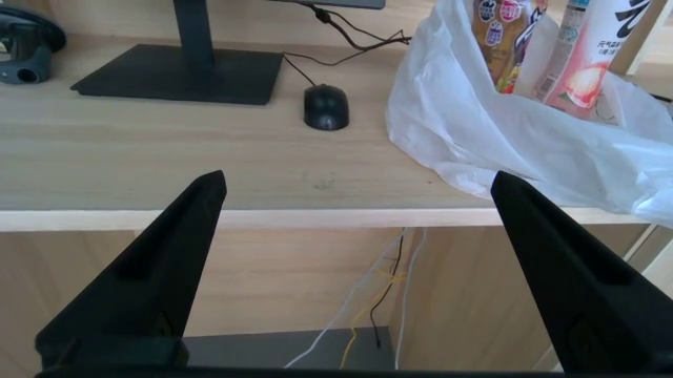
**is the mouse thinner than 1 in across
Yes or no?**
No

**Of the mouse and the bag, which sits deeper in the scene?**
The mouse

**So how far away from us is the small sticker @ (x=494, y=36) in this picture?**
13.2 in

